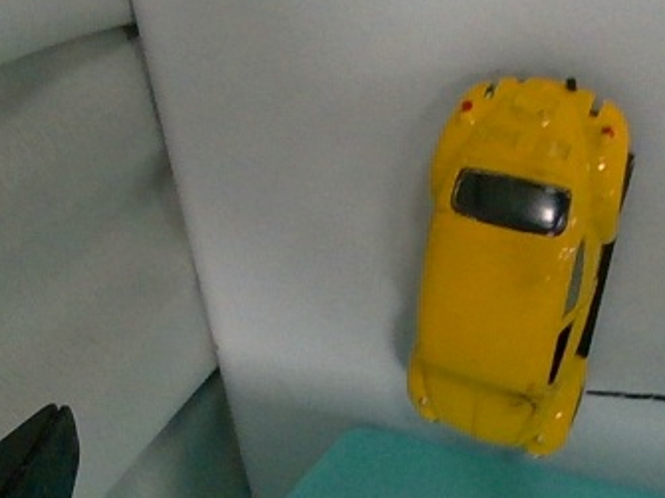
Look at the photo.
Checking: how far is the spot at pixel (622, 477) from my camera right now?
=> About 9.6 in from the camera.
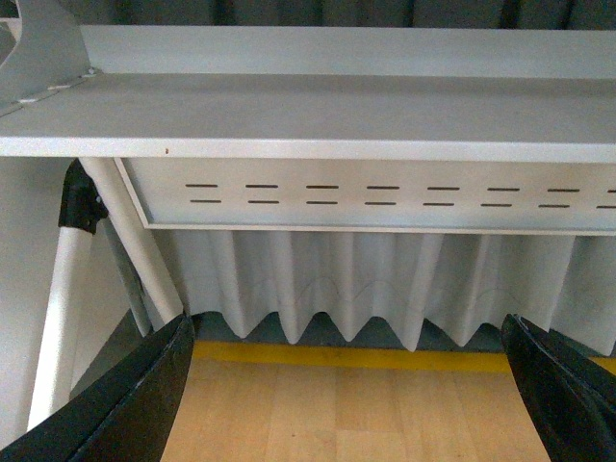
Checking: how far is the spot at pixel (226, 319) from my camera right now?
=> About 29.9 in from the camera.
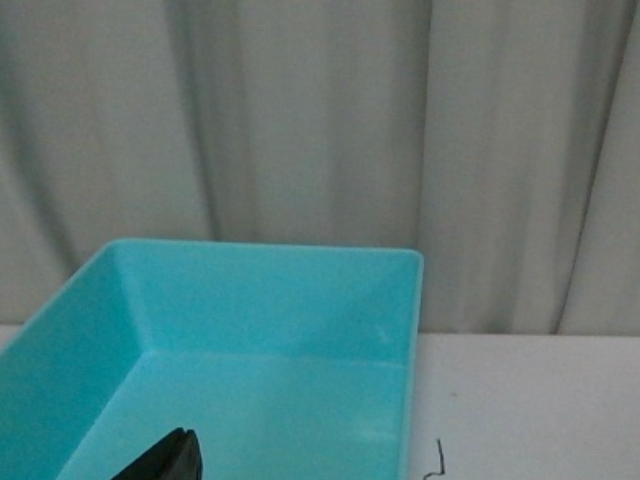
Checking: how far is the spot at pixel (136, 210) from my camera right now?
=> About 21.0 in from the camera.
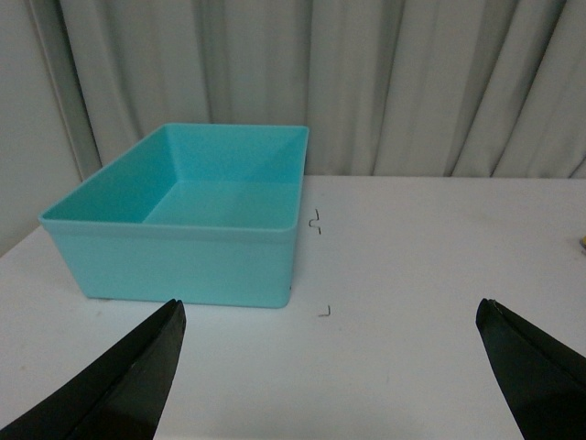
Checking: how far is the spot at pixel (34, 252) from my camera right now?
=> About 19.7 in from the camera.
